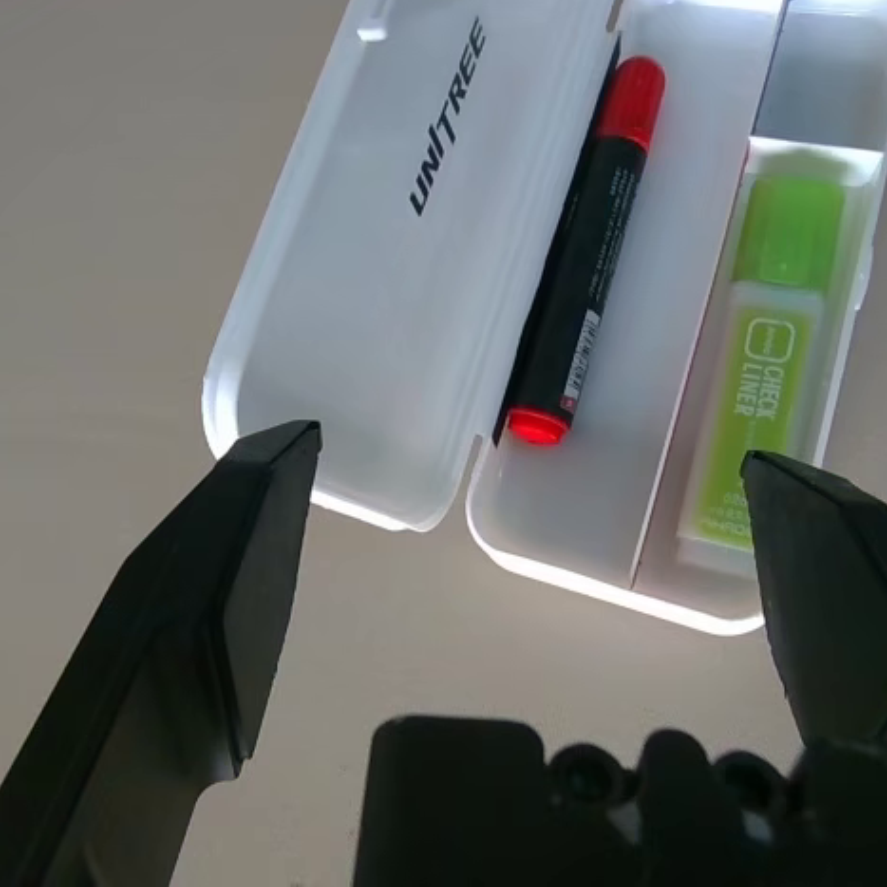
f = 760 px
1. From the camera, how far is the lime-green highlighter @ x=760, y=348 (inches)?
8.0
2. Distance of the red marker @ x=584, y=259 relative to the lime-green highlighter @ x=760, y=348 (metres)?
0.055
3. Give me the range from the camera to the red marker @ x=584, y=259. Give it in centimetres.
21.7
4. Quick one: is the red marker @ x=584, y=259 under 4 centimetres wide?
Yes.
